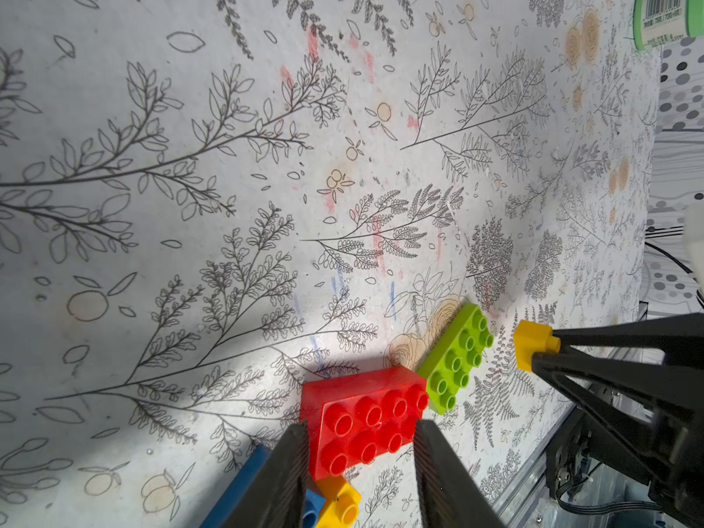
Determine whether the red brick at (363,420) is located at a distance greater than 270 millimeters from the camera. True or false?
False.

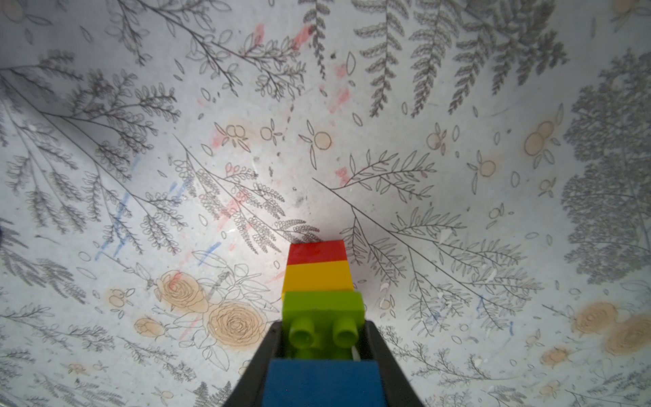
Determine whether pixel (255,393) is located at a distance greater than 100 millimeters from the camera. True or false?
False.

